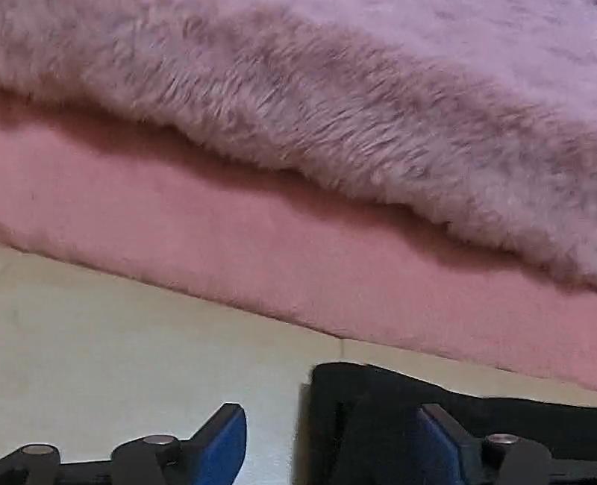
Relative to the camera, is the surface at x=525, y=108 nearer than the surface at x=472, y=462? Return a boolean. false
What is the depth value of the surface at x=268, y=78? 29.7 cm
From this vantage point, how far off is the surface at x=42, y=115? 31.7 cm
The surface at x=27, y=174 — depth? 30.3 cm
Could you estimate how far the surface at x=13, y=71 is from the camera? 29.7 cm
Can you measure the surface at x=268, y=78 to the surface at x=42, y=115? 14.4 cm
